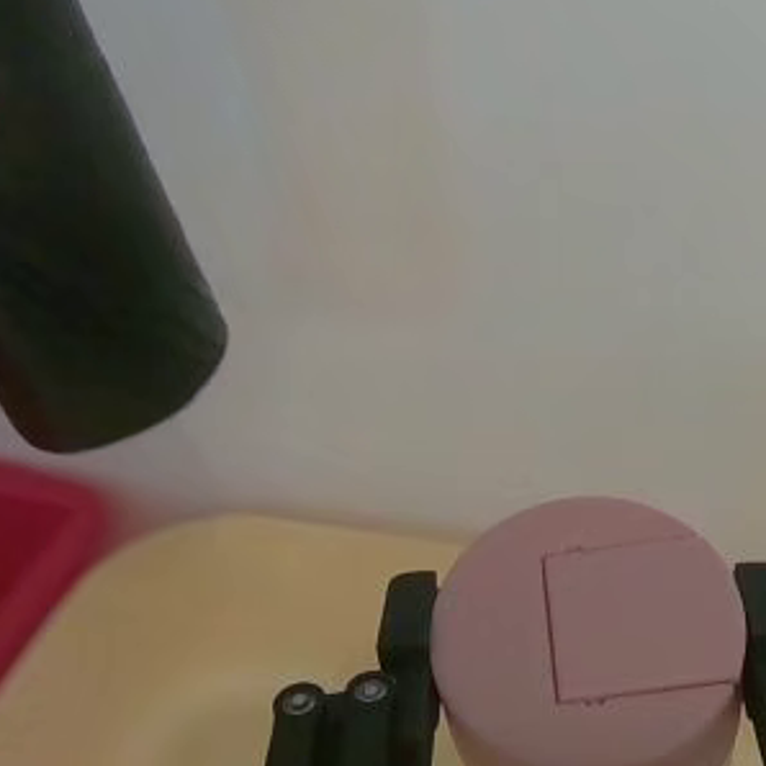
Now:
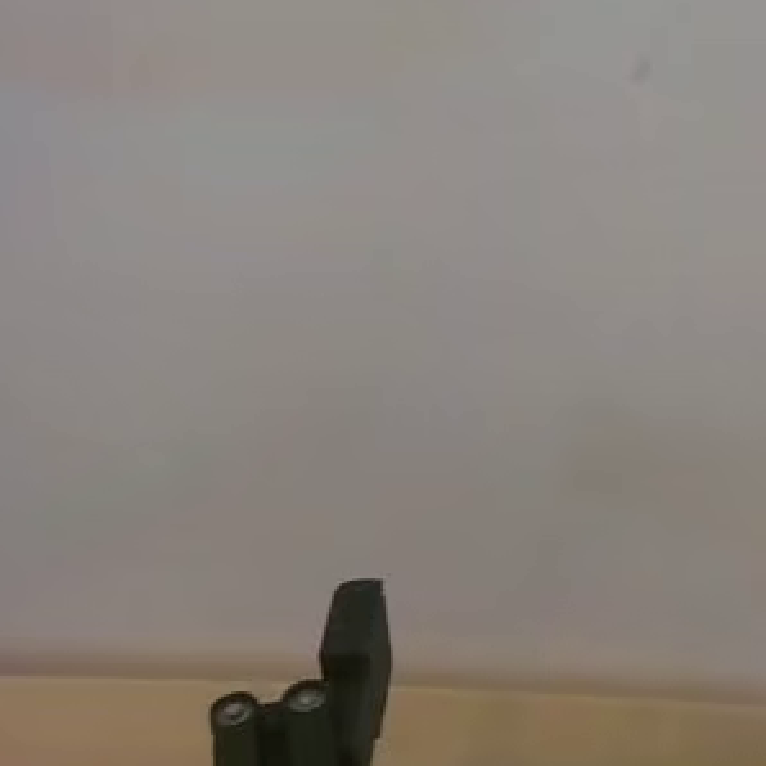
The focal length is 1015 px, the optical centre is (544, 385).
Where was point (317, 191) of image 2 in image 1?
[587, 102]
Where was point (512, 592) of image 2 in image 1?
[713, 496]
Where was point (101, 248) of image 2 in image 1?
[394, 142]
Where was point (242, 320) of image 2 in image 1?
[506, 216]
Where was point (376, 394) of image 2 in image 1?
[614, 295]
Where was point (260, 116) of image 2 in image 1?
[547, 31]
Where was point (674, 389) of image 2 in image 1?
out of view
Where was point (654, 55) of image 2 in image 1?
out of view
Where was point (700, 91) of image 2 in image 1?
out of view
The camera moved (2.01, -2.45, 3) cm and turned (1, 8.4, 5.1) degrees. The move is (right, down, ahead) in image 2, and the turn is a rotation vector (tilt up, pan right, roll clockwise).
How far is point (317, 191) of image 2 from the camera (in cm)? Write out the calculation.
Same point in image 1: (587, 102)
Lens distortion: small
With the camera's turn undone = (587, 102) rotated by (-1, -8.4, -5.1) degrees = (413, 123)
Parallax in x = 413 − 317 = 96 px
Pixels from centre = 413 − 544 = -131 px
Depth = (focal length × move right − pixels from centre × move ahead) / parallax = (1015 × 2.01 − (-131) × 3) / 96 = (2040.15 − (-393)) / 96 = 2433.15 / 96 = 25.3 cm
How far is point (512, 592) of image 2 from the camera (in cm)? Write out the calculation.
Same point in image 1: (713, 496)
Lens distortion: small
With the camera's turn undone = (713, 496) rotated by (-1, -8.4, -5.1) degrees = (573, 504)
Parallax in y = 504 − 592 = -88 px
Pixels from centre = 504 − 385 = 119 px
Depth = (focal length × move down − pixels from centre × move ahead) / parallax = (1015 × (-2.45) − 119 × 3) / (-88) = (-2486.75 − 357) / (-88) = -2843.75 / (-88) = 32.3 cm
